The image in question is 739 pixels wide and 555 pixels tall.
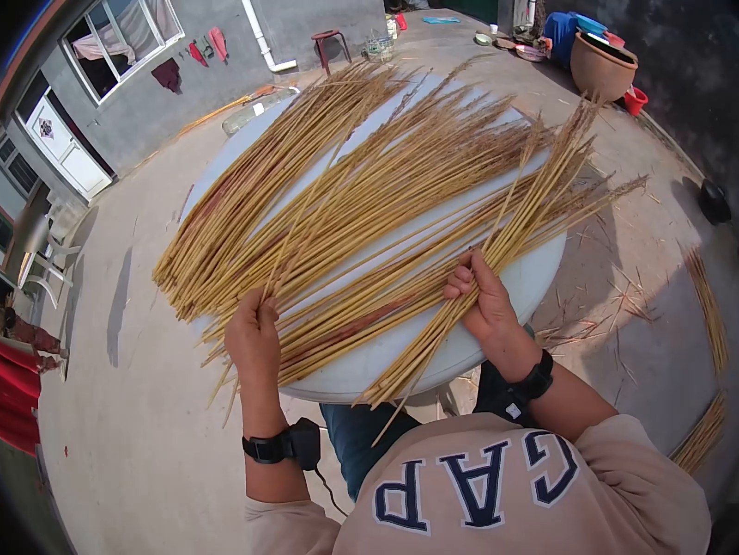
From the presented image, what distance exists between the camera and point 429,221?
446 millimetres

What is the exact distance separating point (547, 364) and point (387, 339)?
0.227m

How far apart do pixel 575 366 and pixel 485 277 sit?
3.206 ft

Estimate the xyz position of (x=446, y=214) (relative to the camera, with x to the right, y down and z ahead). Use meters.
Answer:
(0.127, -0.104, 0.448)

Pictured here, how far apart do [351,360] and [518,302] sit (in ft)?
0.847

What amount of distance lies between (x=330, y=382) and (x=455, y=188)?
1.223ft

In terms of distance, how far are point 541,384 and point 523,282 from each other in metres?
0.156

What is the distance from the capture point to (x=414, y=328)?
403 millimetres

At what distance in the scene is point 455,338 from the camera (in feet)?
1.228

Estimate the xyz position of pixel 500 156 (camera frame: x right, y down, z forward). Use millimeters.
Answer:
(247, -231, 467)

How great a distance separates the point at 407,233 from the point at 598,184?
43.9cm

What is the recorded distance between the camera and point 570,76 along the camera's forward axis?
72.42 inches

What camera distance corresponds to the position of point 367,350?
1.305 feet

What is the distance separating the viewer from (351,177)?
0.519 m

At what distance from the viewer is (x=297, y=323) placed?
42.0 centimetres

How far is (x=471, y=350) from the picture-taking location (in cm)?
36.7

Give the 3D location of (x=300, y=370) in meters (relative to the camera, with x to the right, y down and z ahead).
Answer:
(-0.101, 0.135, 0.389)

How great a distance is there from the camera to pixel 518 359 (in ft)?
1.021
